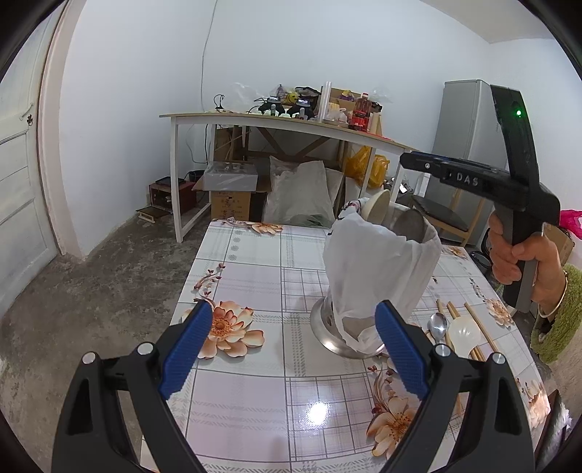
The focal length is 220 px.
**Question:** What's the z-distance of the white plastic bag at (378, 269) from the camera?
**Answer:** 7.0 inches from the camera.

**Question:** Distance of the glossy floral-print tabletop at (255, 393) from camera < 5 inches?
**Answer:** no

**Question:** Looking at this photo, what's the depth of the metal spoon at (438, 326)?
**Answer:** The metal spoon at (438, 326) sits about 11.2 inches away.

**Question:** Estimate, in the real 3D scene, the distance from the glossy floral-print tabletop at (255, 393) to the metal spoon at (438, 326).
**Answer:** I get 11.4 inches.

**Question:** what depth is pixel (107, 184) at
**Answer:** It's about 39.4 inches away.

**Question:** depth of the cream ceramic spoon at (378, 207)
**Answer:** Estimated at 9.0 inches.

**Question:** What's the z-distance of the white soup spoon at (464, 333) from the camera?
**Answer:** Close to 11.1 inches.

